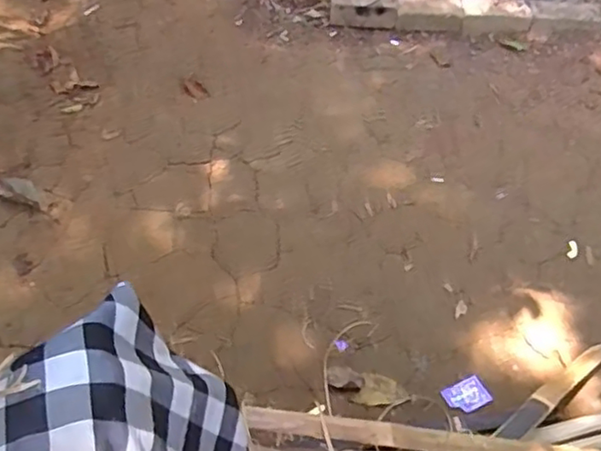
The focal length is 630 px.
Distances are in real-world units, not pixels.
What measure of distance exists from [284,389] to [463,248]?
0.522 metres

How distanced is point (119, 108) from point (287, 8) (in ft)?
2.083

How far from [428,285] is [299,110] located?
0.660 m

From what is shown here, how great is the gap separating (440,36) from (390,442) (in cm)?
139.0

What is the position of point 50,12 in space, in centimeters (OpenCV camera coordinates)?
(-89.1, -76.0, 224.2)

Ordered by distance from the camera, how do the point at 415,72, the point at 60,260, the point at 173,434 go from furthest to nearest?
the point at 415,72 > the point at 60,260 > the point at 173,434

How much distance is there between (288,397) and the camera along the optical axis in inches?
47.10

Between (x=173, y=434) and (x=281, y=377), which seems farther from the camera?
(x=281, y=377)

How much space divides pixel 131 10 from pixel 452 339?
1596mm

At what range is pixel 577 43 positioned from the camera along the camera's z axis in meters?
1.902

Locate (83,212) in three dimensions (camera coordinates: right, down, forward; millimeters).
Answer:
(-538, -33, 1558)

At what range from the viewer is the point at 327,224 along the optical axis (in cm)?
148.0

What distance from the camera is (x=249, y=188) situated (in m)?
1.572

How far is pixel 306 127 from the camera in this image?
171.2 cm

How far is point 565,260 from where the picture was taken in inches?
55.03

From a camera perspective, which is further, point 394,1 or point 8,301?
point 394,1

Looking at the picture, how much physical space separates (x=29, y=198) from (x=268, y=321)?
2.235ft

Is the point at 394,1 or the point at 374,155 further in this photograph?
the point at 394,1

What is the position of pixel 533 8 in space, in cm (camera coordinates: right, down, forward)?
(71.5, -66.6, 196.6)

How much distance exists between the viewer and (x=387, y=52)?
1.932m

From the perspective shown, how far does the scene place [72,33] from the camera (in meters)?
2.140

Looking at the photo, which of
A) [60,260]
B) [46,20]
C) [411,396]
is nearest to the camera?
[411,396]

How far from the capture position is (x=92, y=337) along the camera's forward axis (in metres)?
0.498
